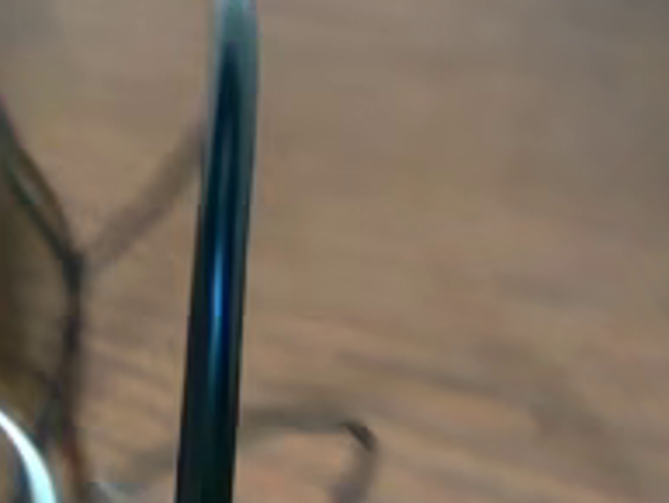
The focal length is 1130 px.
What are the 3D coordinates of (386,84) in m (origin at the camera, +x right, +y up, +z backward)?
(0.016, 0.057, -0.410)

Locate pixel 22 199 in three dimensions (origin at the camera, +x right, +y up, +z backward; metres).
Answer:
(-0.119, 0.020, -0.419)

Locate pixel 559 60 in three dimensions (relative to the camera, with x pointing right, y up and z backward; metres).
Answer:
(0.073, 0.063, -0.402)

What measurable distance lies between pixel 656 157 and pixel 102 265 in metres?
0.189

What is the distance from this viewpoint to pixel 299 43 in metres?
0.423

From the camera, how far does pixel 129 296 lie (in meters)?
0.396

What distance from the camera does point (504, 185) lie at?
0.388m

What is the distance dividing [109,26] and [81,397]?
15.0cm

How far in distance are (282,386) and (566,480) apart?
0.308ft

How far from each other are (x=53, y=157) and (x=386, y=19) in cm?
13.2

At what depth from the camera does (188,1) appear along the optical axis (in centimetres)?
44.0

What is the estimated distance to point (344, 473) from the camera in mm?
359

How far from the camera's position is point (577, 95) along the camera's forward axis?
396mm

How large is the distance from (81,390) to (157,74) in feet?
0.409

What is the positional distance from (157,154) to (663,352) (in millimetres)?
186

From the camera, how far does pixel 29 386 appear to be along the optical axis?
389 millimetres

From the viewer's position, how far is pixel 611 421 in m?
0.352

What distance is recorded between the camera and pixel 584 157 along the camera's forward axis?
38.7 centimetres
